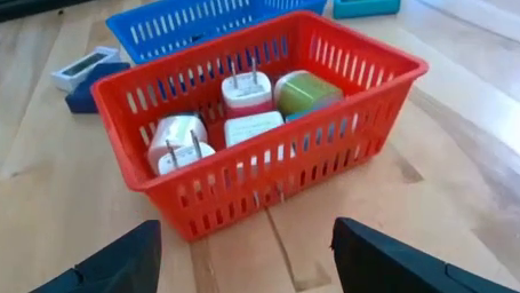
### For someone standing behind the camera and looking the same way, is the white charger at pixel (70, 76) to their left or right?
left

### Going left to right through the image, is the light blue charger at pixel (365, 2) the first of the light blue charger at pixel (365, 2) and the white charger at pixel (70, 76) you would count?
no

